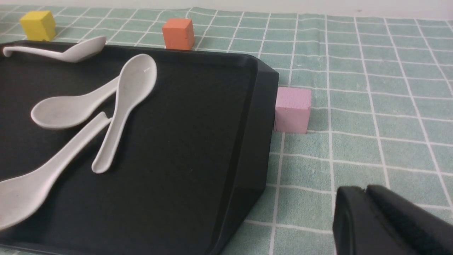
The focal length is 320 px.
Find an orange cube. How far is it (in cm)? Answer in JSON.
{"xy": [177, 33], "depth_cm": 44.6}
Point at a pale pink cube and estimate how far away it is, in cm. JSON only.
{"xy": [292, 109], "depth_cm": 31.8}
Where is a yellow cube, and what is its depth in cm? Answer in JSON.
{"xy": [38, 24], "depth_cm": 48.4}
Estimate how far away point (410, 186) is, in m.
0.281
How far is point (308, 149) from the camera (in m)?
0.319
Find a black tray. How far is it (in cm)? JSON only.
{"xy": [198, 149], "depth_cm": 32.0}
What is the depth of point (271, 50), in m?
0.469
